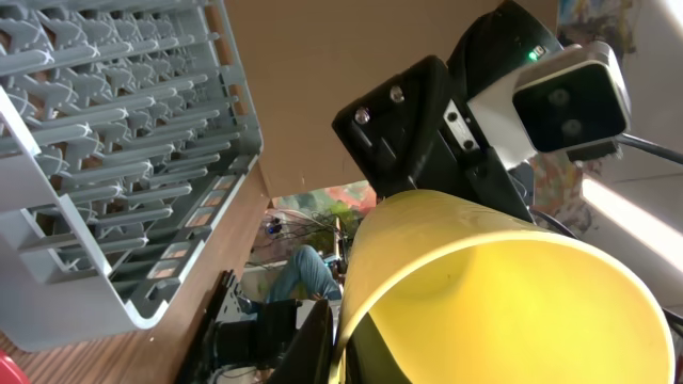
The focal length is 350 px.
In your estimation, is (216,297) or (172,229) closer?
(172,229)

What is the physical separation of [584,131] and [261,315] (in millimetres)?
487

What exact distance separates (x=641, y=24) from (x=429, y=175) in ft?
9.946

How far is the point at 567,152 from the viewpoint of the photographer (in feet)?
0.599

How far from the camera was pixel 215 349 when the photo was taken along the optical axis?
522mm

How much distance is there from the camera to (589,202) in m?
2.826

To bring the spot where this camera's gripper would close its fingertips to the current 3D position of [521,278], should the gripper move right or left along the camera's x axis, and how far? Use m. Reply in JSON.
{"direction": "right", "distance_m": 0.060}

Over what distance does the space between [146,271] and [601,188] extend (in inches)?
127.58

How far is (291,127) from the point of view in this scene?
90.9 cm

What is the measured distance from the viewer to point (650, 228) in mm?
2237

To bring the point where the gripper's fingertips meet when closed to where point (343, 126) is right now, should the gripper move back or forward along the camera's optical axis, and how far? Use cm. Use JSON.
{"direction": "forward", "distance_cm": 8.6}

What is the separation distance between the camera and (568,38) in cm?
234.1

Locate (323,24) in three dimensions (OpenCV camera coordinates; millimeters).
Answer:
(-41, -388, 790)

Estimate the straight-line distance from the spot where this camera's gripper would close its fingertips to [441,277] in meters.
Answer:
0.064

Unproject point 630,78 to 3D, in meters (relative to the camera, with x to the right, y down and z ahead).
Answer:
(2.054, -0.818, 2.436)

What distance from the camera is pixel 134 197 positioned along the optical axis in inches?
15.90

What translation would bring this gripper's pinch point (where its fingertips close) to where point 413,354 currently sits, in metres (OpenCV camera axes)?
(0.028, 0.027, 0.035)

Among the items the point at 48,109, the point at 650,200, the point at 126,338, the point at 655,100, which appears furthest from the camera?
the point at 650,200

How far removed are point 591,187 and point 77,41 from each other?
3387mm

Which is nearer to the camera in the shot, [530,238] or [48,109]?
[530,238]

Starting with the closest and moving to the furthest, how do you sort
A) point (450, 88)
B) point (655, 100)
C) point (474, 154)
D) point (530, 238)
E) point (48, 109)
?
point (530, 238) → point (450, 88) → point (474, 154) → point (48, 109) → point (655, 100)

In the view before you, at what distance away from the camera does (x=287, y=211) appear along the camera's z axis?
111.09 inches

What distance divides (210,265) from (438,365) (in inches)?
21.90

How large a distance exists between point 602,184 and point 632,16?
1.239m

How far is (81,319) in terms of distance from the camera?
26.5 cm

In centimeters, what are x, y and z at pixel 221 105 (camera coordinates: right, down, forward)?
(-19.5, -14.3, 55.8)

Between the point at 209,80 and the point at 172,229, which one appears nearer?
the point at 172,229
